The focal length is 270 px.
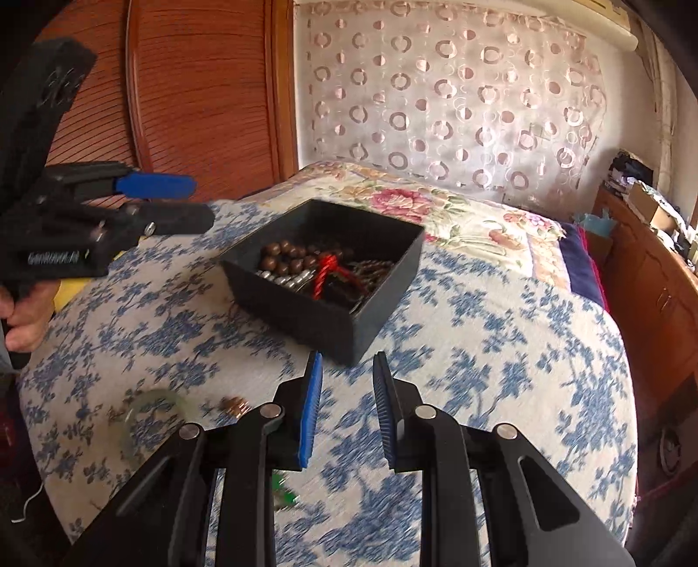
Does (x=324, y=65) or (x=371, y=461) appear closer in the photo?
(x=371, y=461)

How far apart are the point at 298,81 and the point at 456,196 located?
1715 mm

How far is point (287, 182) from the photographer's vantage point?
46.60 inches

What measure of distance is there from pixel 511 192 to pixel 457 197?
90.8 centimetres

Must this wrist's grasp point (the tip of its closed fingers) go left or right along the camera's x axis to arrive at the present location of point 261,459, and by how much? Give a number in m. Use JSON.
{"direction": "left", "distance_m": 0.023}

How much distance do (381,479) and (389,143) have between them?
2132mm

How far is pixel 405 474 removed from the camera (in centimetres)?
13.0

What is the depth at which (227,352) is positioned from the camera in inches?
7.76

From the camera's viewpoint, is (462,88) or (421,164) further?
(421,164)

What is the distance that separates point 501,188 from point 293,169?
5.753 feet

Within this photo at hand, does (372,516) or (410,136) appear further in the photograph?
(410,136)

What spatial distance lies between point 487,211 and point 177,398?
1.245 m

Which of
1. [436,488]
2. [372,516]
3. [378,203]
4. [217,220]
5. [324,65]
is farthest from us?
[324,65]

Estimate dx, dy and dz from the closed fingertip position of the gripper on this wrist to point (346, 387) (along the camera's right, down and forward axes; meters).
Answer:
(-0.002, 0.027, 0.048)

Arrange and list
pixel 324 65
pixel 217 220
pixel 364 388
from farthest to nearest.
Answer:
pixel 324 65 → pixel 217 220 → pixel 364 388

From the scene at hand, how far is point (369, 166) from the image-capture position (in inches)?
79.17

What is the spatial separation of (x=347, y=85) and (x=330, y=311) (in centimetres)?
217.4

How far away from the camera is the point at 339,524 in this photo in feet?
0.353

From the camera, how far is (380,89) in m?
1.548

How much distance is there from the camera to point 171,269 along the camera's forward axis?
28.2 cm

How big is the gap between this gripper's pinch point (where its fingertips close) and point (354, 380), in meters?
0.057

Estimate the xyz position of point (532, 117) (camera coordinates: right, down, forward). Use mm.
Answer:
(1255, -1198, 1189)

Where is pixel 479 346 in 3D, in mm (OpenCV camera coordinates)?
(108, 43, 198)

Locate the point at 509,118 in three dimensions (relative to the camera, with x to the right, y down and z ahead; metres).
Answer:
(1.103, -1.198, 1.291)

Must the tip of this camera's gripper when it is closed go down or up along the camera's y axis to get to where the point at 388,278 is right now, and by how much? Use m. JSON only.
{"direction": "up", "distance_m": 0.046}

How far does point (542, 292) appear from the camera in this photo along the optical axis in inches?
9.64

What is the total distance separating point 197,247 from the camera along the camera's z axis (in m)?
0.319
